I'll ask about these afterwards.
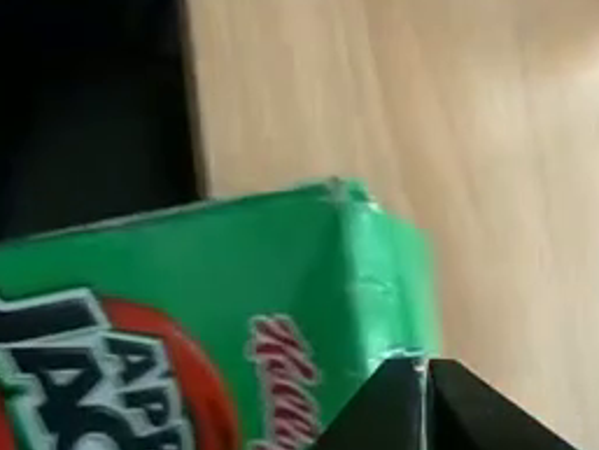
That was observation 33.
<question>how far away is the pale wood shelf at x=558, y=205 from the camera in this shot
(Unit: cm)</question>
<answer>19.6 centimetres</answer>
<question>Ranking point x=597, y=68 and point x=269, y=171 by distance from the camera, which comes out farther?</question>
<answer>Point x=597, y=68</answer>
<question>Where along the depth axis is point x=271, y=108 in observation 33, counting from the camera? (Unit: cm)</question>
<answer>17.8 centimetres</answer>
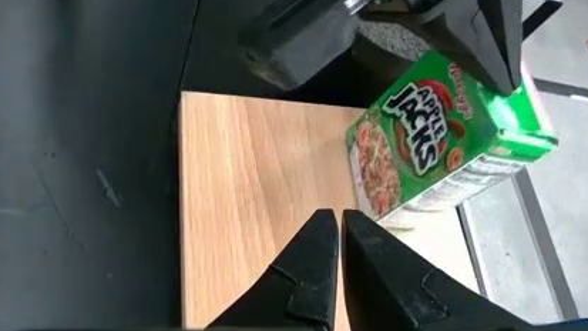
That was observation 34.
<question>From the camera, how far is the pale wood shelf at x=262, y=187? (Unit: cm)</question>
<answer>29.8 centimetres</answer>
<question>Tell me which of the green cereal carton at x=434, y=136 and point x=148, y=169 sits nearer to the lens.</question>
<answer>The green cereal carton at x=434, y=136</answer>
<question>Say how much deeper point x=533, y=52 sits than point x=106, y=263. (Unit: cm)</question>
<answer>183.3 centimetres</answer>
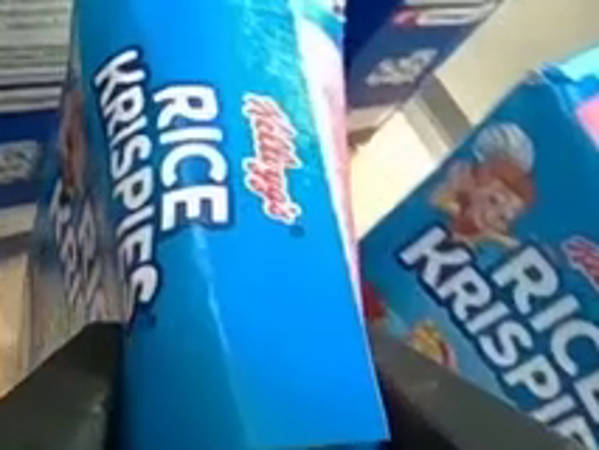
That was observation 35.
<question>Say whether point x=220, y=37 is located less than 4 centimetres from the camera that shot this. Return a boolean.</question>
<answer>False</answer>
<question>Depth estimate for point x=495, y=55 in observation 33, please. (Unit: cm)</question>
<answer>20.0 centimetres</answer>
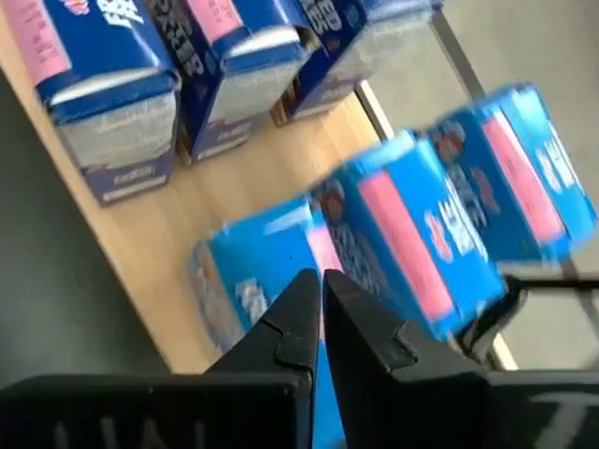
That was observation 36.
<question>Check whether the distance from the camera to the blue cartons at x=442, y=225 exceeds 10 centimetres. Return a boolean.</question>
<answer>True</answer>
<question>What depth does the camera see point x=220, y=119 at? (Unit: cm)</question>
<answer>18.0 centimetres</answer>
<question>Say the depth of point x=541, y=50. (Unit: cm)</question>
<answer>165.3 centimetres</answer>
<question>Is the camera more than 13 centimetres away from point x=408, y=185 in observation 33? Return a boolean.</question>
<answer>True</answer>
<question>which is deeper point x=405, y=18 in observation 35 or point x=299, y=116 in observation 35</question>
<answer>Point x=405, y=18 in observation 35</answer>
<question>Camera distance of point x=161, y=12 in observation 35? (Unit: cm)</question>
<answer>11.2 centimetres</answer>
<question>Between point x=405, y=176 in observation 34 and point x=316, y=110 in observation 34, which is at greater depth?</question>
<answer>Point x=316, y=110 in observation 34</answer>
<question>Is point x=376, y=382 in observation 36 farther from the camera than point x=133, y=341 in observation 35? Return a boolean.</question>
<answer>False</answer>
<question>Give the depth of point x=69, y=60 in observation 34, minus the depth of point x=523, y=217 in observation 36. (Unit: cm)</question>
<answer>17.2 centimetres</answer>
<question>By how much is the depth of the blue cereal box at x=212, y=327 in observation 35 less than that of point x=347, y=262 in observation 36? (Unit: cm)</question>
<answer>8.5 centimetres</answer>
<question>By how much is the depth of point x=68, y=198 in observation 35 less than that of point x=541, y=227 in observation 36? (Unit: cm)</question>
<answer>4.4 centimetres</answer>
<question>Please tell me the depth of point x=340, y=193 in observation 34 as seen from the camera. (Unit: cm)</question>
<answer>31.6 centimetres</answer>
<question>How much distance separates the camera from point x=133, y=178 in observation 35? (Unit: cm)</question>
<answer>10.2 centimetres</answer>
